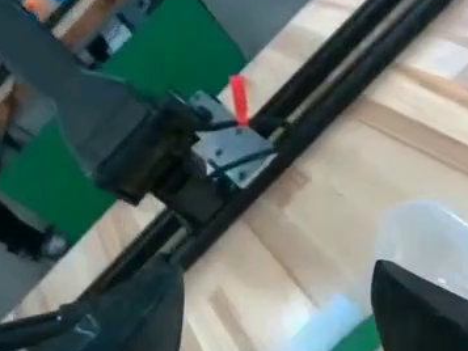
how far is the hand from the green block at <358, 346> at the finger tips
Around 17.9 centimeters to the green block at <358, 346>.
